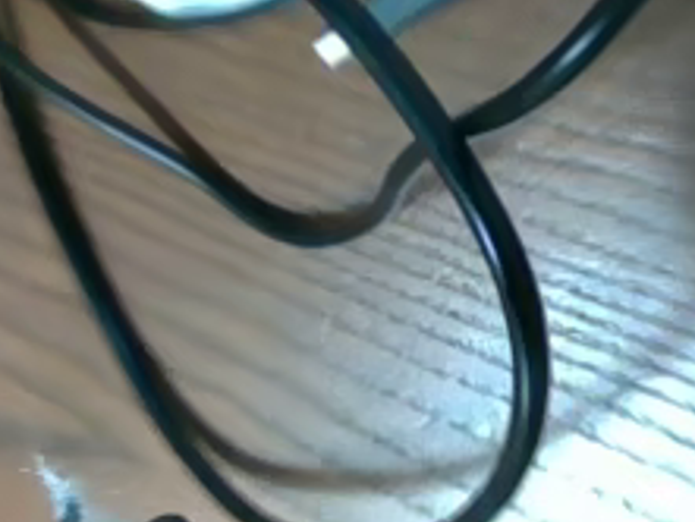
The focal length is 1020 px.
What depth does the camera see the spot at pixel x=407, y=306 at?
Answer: About 17.2 centimetres
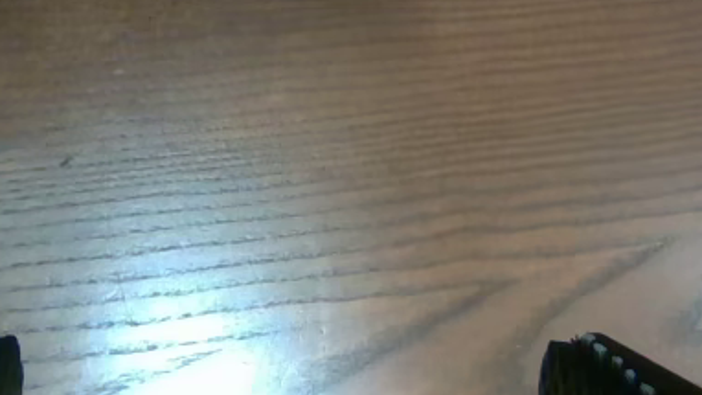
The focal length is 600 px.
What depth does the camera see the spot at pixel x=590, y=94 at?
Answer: About 24.2 centimetres
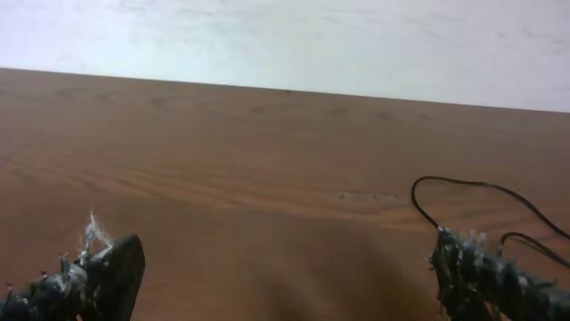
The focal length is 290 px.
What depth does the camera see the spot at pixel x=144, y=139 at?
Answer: About 43.3 centimetres
